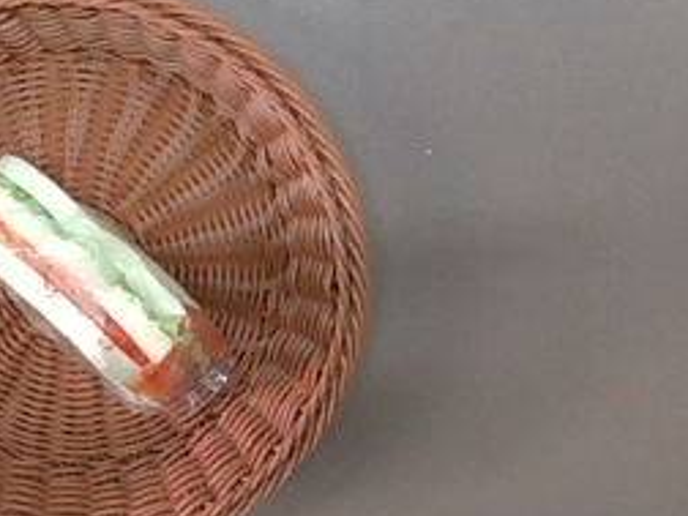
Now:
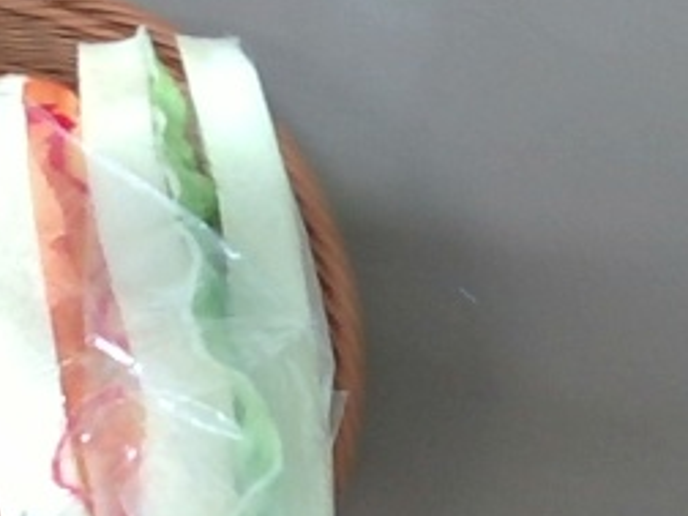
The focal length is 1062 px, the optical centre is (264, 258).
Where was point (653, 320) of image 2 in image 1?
[573, 138]
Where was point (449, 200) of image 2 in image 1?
[398, 82]
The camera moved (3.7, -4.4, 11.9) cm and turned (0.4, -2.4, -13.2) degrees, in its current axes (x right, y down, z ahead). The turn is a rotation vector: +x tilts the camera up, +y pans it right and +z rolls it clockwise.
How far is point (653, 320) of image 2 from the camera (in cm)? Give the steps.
In image 1: (573, 138)
Lens distortion: small
With the camera's turn undone = (573, 138) rotated by (-0.4, 2.4, 13.2) degrees = (640, 224)
Shift in y = 224 - 320 = -96 px
Pixels from centre = 224 - 258 = -34 px
Depth = (focal length × move down - pixels from centre × move ahead) / shift = (1062 × (-4.4) - (-34) × 11.9) / (-96) = (-4672.8 - (-404.6)) / (-96) = -4268.2 / (-96) = 44.5 cm
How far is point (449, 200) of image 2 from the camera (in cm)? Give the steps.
In image 1: (398, 82)
Lens distortion: small
With the camera's turn undone = (398, 82) rotated by (-0.4, 2.4, 13.2) degrees = (479, 129)
Shift in y = 129 - 200 = -71 px
Pixels from centre = 129 - 258 = -129 px
Depth = (focal length × move down - pixels from centre × move ahead) / shift = (1062 × (-4.4) - (-129) × 11.9) / (-71) = (-4672.8 - (-1535.1)) / (-71) = -3137.7 / (-71) = 44.2 cm
